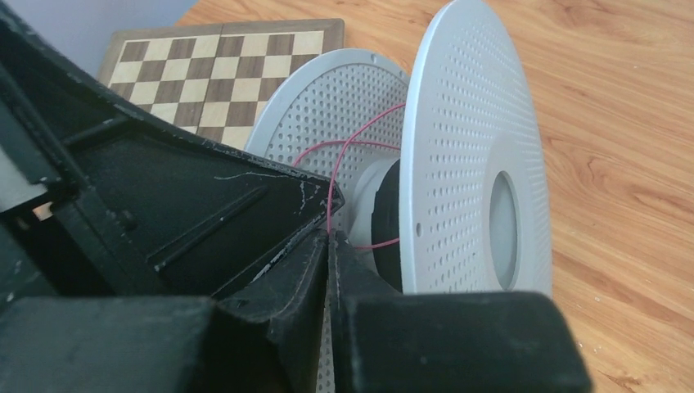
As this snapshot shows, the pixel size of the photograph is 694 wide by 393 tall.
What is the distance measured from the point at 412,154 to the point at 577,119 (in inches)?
13.04

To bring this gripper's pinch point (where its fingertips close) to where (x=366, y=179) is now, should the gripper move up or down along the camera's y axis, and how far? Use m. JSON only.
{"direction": "up", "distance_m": 0.025}

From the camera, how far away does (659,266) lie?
11.40 inches

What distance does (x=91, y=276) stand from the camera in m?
0.082

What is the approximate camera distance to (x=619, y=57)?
37.2cm

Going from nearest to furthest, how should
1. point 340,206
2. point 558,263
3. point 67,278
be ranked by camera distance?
1. point 67,278
2. point 340,206
3. point 558,263

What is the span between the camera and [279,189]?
12.8 centimetres

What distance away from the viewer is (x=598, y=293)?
0.939 ft

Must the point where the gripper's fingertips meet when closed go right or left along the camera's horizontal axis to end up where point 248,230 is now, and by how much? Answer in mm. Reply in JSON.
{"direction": "left", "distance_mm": 26}

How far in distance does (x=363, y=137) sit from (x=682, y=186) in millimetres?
329

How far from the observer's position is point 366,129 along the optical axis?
0.561 feet

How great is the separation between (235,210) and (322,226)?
4.0 centimetres

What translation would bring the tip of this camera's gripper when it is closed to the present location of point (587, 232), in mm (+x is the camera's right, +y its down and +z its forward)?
(220, 16, 157)

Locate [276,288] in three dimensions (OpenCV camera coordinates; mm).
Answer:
(-16, 22, 83)

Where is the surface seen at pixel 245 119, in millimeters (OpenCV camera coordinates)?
(-99, -76, 357)

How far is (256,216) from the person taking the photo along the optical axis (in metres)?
0.121

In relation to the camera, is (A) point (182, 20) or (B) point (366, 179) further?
(A) point (182, 20)

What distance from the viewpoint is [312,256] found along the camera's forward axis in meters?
0.107

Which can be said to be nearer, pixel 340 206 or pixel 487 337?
pixel 487 337

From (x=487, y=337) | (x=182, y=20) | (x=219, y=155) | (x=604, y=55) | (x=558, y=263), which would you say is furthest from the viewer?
(x=182, y=20)

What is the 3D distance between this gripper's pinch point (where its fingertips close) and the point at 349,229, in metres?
0.011

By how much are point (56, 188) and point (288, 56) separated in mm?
345

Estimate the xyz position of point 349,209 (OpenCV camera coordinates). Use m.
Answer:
(0.003, 0.007, 0.157)

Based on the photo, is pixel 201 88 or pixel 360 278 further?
pixel 201 88

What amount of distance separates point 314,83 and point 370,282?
98 mm

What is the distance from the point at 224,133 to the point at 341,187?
9.28 inches

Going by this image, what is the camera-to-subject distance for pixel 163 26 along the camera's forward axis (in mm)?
468
